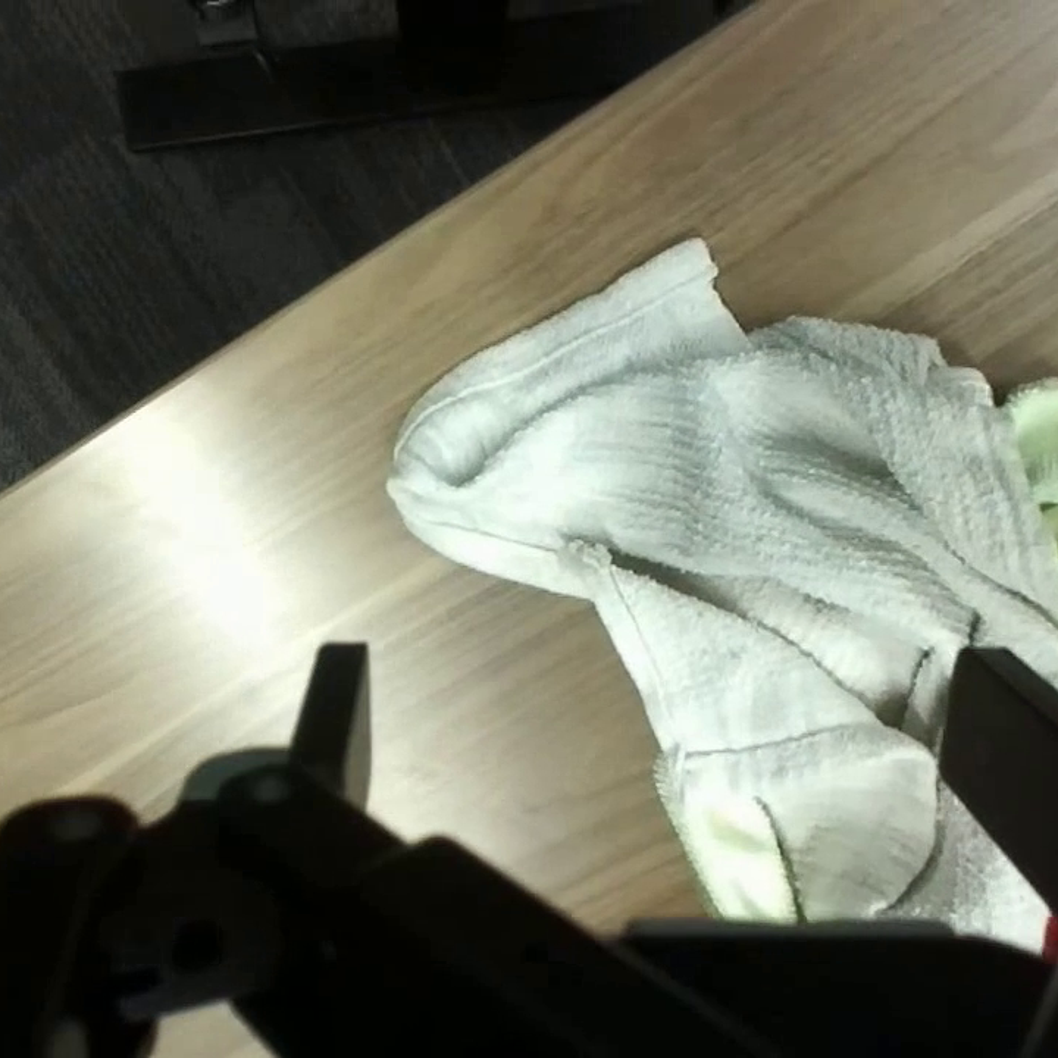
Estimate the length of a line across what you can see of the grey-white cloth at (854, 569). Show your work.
Actual size ≈ 14.3 cm
Endpoints: (654, 731), (1013, 442)
Apparent size = √((1013 - 654)² + (731 - 442)²) = 461 px
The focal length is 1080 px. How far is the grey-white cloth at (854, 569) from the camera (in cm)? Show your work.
Depth = focal length · actual size / apparent size = 1080 · 14.3 / 461 = 33.5 cm
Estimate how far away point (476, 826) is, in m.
0.43
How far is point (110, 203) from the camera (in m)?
1.09
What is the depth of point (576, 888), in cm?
43.3
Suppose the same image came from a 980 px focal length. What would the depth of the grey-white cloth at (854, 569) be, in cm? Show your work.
Depth = focal length · actual size / apparent size = 980 · 14.3 / 461 = 30.4 cm
